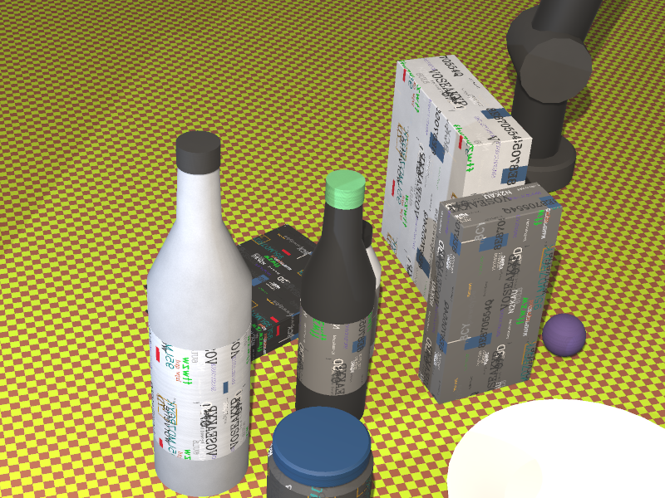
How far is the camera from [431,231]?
114.5cm

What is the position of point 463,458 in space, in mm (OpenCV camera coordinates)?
(106, 169, 987)

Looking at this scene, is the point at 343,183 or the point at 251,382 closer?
the point at 343,183

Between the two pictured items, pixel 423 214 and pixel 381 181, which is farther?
pixel 381 181

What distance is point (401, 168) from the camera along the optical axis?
3.922 ft

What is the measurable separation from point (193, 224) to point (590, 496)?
39.7cm

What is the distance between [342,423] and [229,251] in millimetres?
151

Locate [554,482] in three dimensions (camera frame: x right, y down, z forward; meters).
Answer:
(0.179, 0.190, 0.991)

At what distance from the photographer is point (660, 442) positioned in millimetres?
1016

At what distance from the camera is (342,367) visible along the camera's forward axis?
3.255ft

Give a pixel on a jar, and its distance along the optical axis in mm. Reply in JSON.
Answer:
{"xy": [320, 456], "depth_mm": 860}

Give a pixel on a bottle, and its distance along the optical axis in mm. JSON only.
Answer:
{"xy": [337, 305], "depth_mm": 955}

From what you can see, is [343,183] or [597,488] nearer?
[343,183]

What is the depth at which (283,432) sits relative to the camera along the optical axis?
2.878 ft

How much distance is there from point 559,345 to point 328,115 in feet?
1.62

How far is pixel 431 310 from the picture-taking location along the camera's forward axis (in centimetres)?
104.1

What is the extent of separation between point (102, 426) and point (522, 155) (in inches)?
16.79

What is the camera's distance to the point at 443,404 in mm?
1066

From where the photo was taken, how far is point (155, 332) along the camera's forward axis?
0.89 meters
